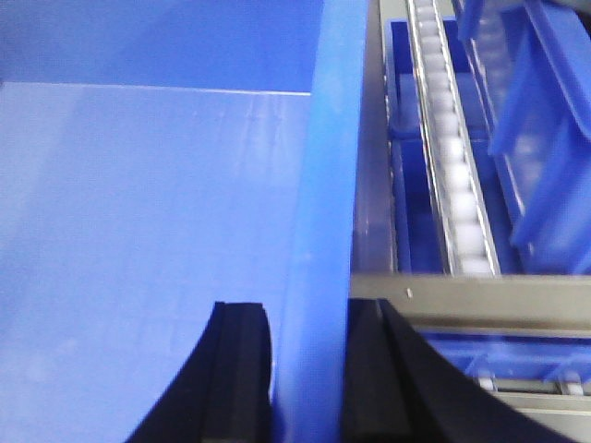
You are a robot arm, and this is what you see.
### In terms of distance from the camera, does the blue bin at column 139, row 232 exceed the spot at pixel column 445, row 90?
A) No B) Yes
A

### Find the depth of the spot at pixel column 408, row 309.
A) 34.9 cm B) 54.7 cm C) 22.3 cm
A

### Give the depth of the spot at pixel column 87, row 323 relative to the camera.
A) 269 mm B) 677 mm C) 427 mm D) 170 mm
A

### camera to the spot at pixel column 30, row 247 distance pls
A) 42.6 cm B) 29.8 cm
B

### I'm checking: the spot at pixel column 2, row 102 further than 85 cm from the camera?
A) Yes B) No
B

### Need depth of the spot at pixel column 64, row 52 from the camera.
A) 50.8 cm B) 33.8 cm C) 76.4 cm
B

